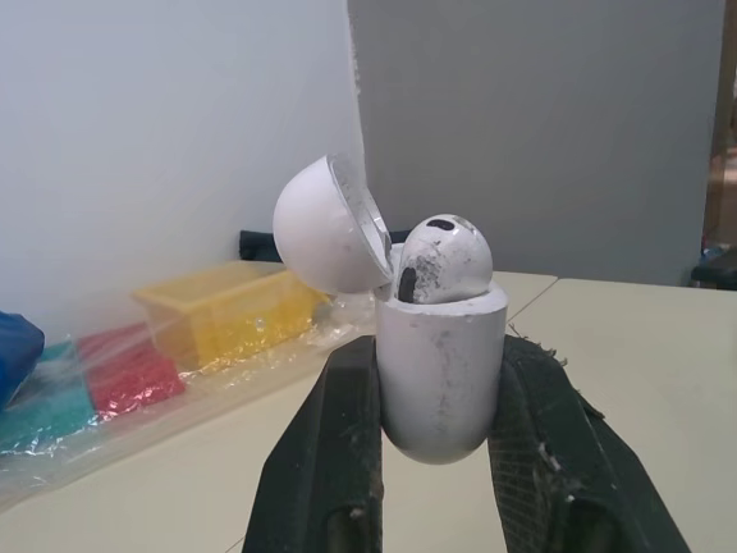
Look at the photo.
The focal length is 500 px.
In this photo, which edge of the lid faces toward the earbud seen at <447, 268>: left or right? right
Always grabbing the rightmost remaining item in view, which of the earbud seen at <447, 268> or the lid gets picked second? the lid
